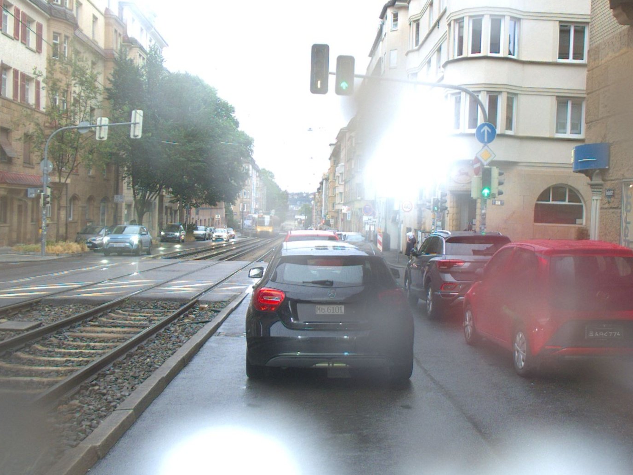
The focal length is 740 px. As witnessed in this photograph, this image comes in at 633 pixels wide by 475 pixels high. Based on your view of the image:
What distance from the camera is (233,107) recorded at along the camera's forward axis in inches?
3112

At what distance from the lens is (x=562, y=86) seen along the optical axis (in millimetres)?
33110

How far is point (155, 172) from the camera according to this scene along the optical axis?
54.3 metres

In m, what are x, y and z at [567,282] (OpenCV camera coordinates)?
(2.70, 0.46, 7.95)

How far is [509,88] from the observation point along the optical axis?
32769 millimetres

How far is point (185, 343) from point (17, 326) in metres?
3.40

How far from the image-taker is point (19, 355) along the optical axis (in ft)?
30.9

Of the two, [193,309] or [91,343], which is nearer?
[91,343]

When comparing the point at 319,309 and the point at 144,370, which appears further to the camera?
the point at 144,370

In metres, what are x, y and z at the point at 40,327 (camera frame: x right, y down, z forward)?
(-4.38, 1.36, 11.86)

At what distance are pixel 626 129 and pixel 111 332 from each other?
11.4 metres

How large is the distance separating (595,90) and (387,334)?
12.8m

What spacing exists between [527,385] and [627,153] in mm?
9881

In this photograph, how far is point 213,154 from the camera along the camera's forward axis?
58.3 meters

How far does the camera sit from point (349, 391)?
24.0 ft

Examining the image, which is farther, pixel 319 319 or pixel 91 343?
pixel 91 343

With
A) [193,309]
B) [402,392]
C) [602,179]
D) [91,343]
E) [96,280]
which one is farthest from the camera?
[96,280]

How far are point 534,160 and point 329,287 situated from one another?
27.9 m

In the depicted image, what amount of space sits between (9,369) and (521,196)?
27.8 metres

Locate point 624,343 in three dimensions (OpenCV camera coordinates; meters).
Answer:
(3.26, 1.07, 7.83)

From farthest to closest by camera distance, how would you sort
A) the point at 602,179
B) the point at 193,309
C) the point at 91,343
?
the point at 602,179, the point at 193,309, the point at 91,343

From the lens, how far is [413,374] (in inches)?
289

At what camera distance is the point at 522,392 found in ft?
25.1
